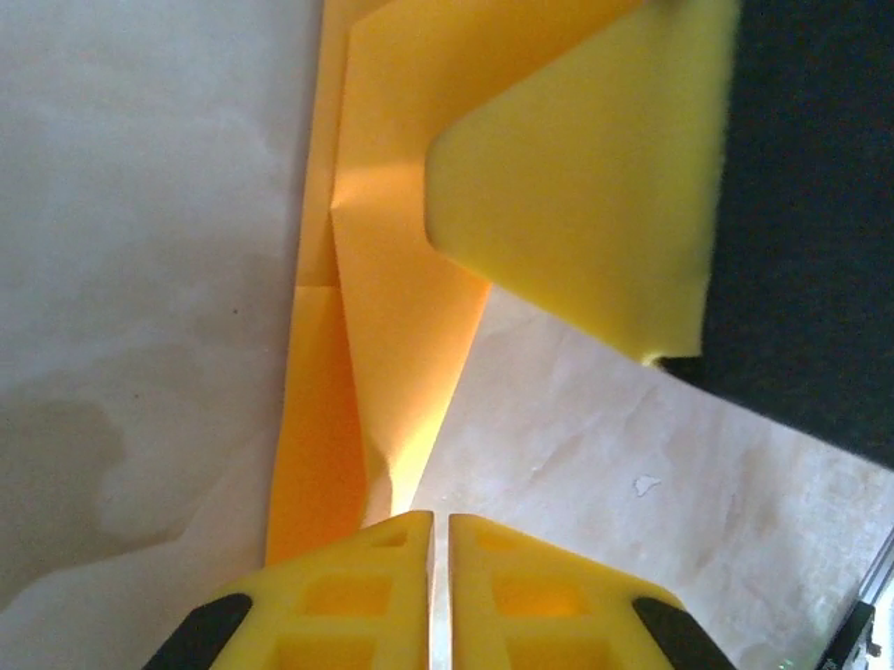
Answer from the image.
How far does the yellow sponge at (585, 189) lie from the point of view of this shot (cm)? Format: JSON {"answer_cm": 5}
